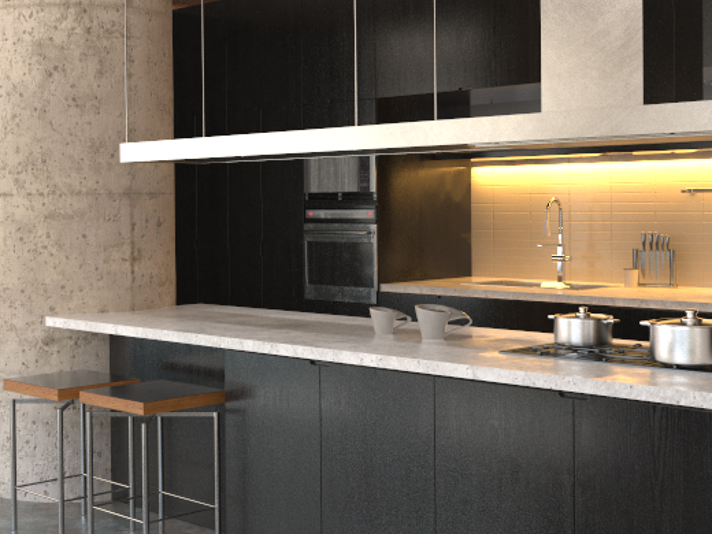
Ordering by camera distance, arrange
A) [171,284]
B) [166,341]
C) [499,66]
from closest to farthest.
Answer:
[166,341] < [171,284] < [499,66]

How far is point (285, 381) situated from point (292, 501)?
464 mm

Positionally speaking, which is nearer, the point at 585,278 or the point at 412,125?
the point at 412,125

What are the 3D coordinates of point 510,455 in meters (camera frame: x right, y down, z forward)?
(0.49, 0.61, 4.04)

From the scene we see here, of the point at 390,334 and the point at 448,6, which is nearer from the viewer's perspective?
the point at 390,334

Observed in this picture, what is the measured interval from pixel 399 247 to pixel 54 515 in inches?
129

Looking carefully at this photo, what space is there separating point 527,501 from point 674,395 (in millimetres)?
640

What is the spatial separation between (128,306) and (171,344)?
51 centimetres

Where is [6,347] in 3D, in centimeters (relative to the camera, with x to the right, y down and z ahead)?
(-178, 41, 606)

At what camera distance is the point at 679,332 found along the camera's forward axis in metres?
4.00

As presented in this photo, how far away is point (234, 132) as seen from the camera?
29.3 feet

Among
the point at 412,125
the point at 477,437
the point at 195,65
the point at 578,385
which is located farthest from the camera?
the point at 195,65

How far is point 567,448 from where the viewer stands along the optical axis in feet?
12.8

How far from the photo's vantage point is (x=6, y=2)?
595 centimetres

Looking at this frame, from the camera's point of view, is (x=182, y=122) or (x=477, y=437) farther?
(x=182, y=122)

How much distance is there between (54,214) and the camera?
595 cm

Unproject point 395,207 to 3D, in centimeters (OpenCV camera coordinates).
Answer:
(26, -40, 817)

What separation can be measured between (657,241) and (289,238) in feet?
8.13

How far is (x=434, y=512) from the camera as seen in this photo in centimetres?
426

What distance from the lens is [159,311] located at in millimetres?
6118

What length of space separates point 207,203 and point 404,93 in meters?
2.07

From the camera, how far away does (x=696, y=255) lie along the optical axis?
7670 mm

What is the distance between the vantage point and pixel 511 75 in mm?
7279
